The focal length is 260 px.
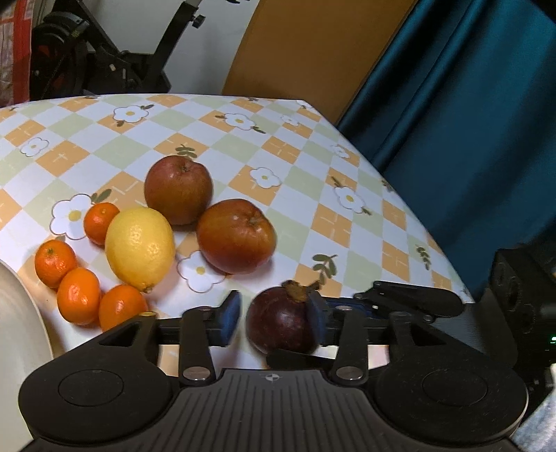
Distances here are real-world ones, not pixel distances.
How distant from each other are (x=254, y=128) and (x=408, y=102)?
0.40 meters

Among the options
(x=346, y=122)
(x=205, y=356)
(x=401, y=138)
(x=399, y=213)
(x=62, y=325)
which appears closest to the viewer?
(x=205, y=356)

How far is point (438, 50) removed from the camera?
1.287 ft

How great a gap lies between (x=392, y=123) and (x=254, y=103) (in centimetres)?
34.6

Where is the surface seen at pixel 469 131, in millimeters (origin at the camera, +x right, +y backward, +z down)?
(379, -364, -200)

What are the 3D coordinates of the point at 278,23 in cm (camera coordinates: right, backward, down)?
(1.3, -42.9, -46.3)

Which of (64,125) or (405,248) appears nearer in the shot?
(64,125)

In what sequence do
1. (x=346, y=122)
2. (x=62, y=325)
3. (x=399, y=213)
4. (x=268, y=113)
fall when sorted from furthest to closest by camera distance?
(x=346, y=122) > (x=268, y=113) > (x=399, y=213) > (x=62, y=325)

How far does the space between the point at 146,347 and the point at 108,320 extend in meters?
0.09

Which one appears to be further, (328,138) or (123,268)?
(328,138)

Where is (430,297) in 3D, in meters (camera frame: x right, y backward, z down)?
(0.131, -0.184, 0.051)

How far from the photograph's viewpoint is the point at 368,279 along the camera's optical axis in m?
0.29

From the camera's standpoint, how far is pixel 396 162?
525 millimetres

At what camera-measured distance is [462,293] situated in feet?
1.18

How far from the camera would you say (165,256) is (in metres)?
0.17

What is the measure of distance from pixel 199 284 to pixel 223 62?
1.13 metres

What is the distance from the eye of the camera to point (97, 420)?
3.6cm

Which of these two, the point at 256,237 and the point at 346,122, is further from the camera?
the point at 346,122

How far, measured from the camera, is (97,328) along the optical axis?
149mm

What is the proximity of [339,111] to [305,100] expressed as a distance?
0.317 feet

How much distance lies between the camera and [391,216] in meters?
0.40

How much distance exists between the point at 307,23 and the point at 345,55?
0.12m

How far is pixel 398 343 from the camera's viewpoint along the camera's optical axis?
0.07 m
